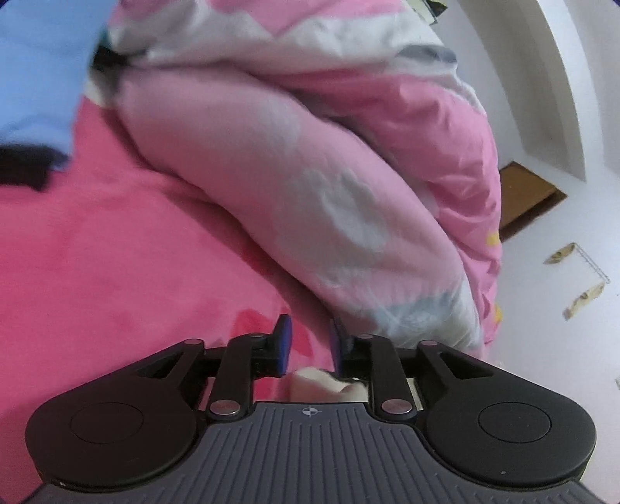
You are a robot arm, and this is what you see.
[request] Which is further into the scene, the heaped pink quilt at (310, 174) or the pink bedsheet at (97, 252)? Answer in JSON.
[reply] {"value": "heaped pink quilt"}
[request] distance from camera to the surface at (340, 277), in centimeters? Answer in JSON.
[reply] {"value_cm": 27.5}
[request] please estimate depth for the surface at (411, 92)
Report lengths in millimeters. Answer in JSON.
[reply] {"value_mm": 210}
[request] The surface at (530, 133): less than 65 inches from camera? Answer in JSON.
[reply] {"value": false}
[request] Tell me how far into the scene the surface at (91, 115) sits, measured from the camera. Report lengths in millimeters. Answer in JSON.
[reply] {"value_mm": 147}
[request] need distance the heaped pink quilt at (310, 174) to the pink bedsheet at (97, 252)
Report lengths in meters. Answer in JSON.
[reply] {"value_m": 0.153}
